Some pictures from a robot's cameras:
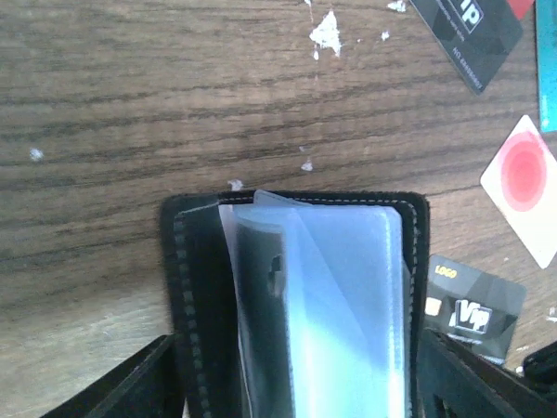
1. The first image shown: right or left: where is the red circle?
right
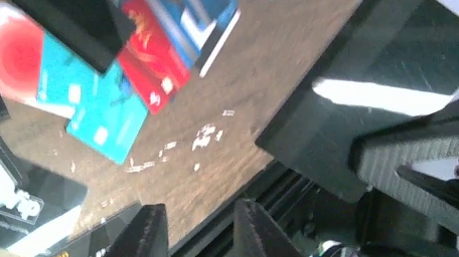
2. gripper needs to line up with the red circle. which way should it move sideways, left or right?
left
